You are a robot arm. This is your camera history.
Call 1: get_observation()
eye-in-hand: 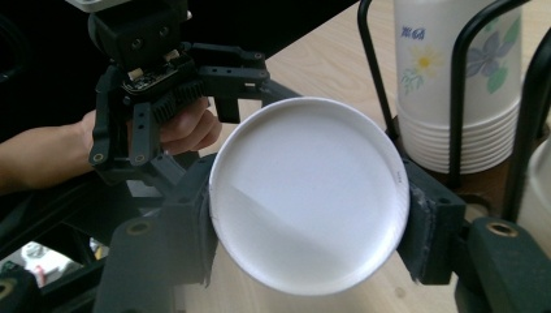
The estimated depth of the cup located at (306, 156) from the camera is 0.078 m.
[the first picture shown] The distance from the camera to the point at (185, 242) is 0.067 m.
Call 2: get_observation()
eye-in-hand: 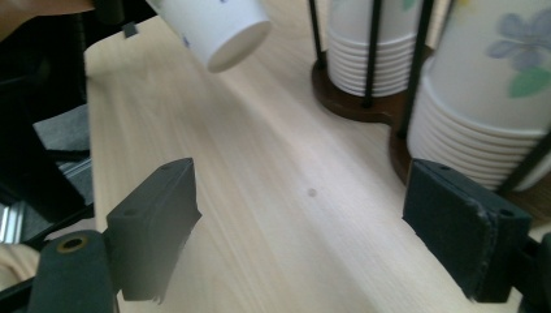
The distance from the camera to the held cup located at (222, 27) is 0.163 m.
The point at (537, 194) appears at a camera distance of 0.150 m.
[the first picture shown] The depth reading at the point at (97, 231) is 0.421 m.
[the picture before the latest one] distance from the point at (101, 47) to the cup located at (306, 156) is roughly 0.159 m
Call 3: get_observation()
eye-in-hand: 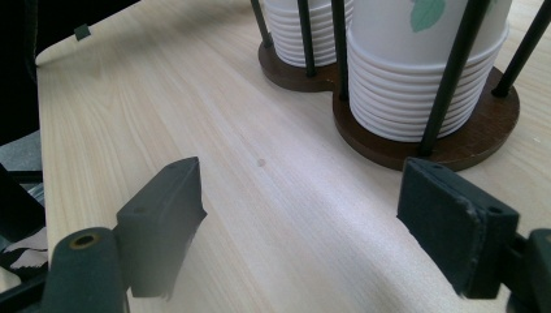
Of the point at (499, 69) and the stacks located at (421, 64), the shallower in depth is the stacks located at (421, 64).
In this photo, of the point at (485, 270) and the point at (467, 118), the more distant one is the point at (467, 118).
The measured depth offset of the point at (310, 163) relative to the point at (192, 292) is 0.032 m.
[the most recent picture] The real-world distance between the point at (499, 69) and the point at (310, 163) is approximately 0.151 m.
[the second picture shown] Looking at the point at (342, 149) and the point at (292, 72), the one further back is the point at (292, 72).
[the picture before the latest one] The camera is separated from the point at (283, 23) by 0.341 m.
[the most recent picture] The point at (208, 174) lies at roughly 0.198 m from the camera.
